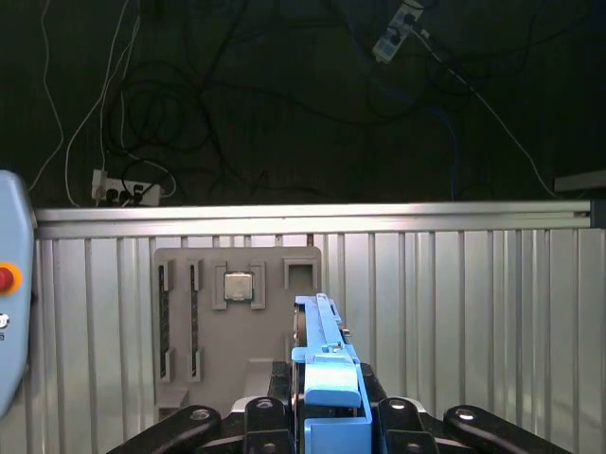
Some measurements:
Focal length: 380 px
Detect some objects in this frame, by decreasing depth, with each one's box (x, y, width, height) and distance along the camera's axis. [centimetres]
- white power strip: [372, 0, 51, 63], 131.2 cm
- white power strip: [91, 169, 71, 37], 125.4 cm
- silver metal square block: [224, 272, 30, 30], 45.6 cm

